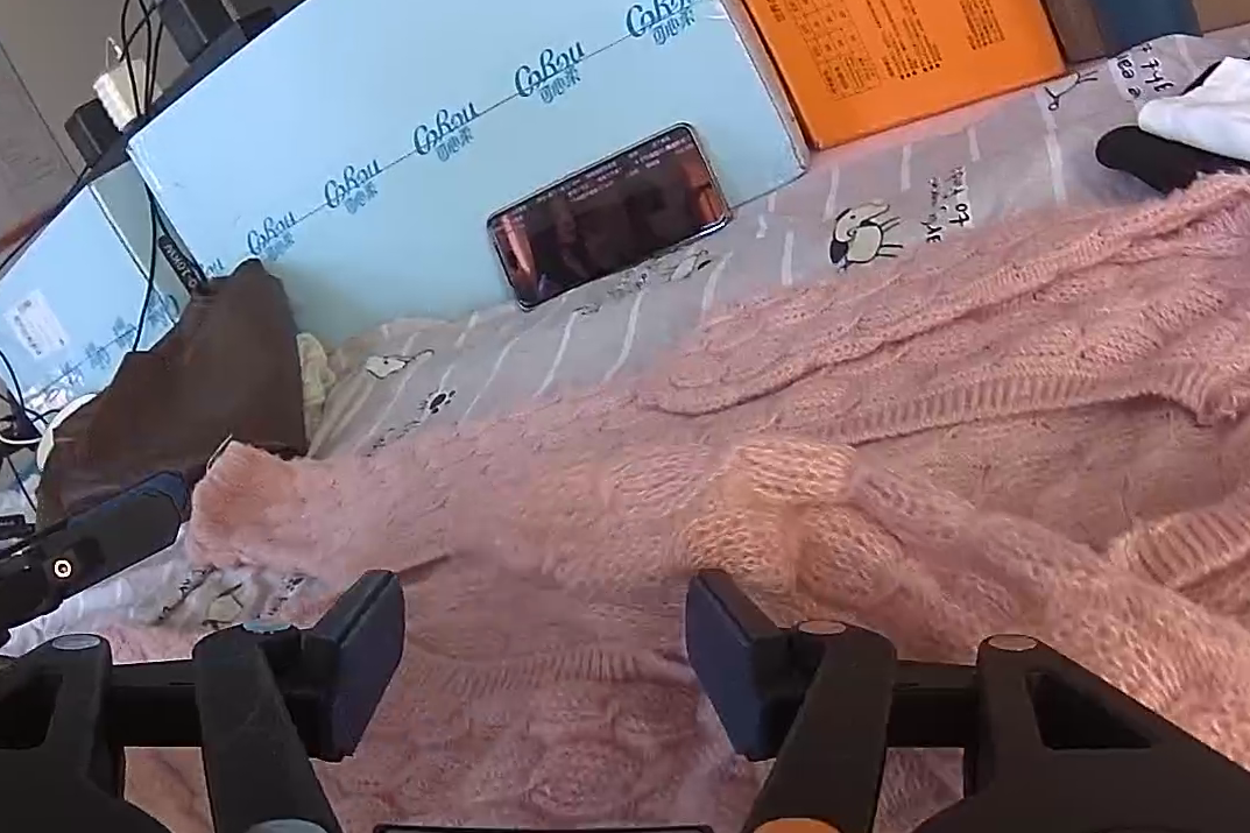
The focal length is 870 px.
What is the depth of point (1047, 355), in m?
0.220
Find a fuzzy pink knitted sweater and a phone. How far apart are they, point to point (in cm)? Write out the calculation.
Fuzzy pink knitted sweater: pixel (1146, 438), depth: about 18.5 cm
Phone: pixel (655, 196), depth: about 55.2 cm
Difference across the image: about 15.7 cm
Depth difference = 55.2 - 18.5 = 36.7 cm
Distance = sqrt(difference across the image^2 + depth difference^2) = sqrt(15.7^2 + 36.7^2) = 39.9 cm
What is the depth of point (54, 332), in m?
0.887
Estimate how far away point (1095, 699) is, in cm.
7.2
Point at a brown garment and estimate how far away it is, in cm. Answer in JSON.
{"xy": [220, 375], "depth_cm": 60.1}
